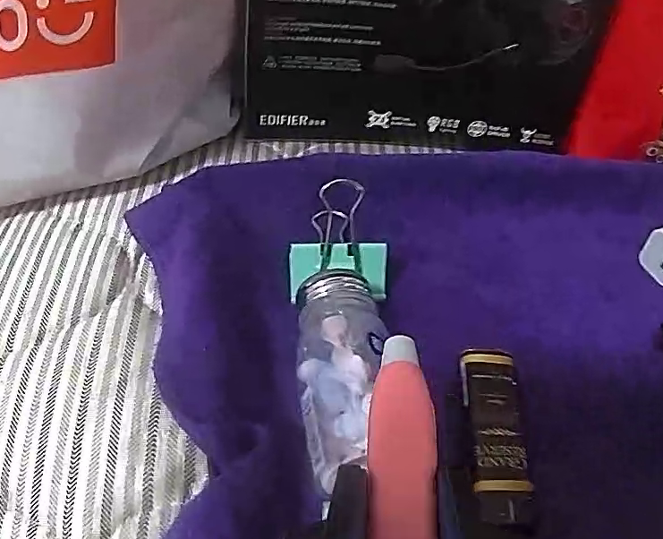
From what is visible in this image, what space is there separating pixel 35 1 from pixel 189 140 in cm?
13.2

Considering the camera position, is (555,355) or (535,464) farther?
(555,355)

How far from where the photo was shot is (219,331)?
19.4 centimetres

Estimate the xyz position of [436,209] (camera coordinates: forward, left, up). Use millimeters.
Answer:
(281, -53, 32)

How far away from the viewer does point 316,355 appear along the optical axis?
0.627ft

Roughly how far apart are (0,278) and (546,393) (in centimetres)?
27.2

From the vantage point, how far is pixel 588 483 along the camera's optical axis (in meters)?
0.186

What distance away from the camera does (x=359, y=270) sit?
0.236m

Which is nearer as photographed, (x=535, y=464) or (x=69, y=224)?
(x=535, y=464)

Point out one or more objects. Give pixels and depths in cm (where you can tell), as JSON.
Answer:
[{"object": "coral-pink pen-shaped tube", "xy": [402, 438], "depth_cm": 11.9}, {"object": "purple towel", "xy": [570, 295], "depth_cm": 25.7}, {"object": "dark brown tube", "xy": [496, 420], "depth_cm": 19.4}, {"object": "clear bottle", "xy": [333, 375]}]

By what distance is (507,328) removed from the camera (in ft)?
0.783

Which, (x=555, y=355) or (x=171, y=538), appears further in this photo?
(x=555, y=355)

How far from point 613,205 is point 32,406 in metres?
0.324

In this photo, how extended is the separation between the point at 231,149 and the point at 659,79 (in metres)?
0.271

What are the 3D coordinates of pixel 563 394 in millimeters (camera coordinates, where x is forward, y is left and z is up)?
(215, -98, -52)

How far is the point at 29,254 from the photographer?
0.264 m

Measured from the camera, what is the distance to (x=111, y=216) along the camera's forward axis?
287mm

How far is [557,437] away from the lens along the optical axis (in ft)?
0.658
